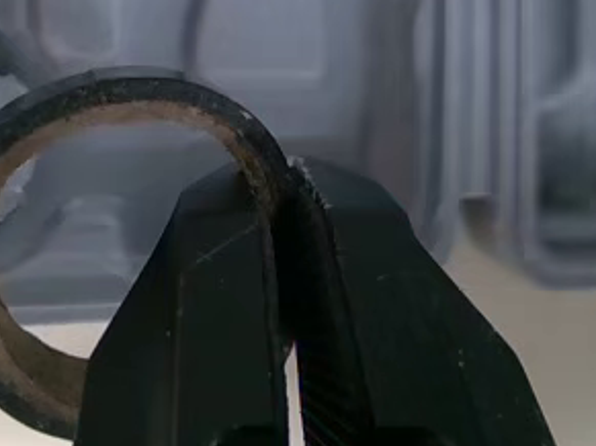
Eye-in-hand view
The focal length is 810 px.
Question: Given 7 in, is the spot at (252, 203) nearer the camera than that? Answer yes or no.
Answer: Yes.

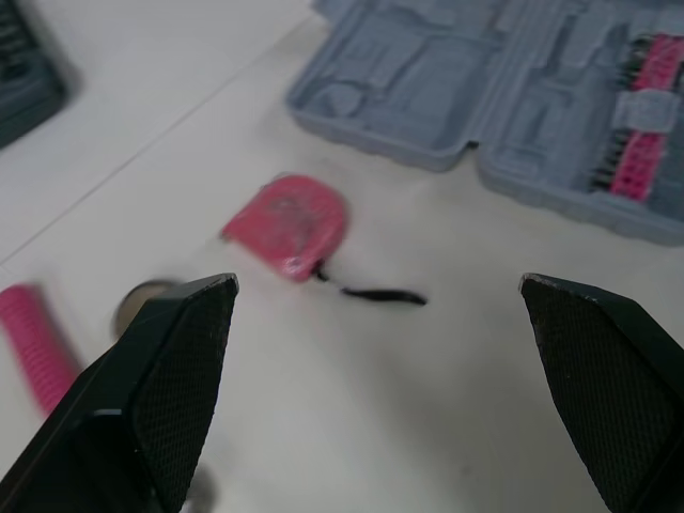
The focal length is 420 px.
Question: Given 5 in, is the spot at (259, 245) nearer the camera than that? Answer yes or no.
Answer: No.

